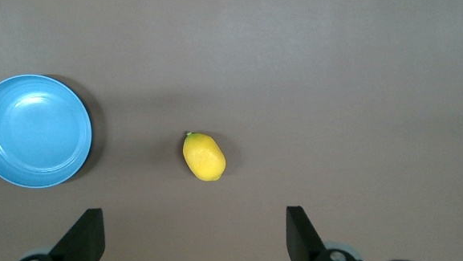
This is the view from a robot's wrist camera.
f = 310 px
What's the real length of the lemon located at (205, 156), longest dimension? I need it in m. roughly 0.095 m
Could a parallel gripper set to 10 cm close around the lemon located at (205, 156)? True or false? true
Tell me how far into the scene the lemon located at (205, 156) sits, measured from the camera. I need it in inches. roughly 19.8 in
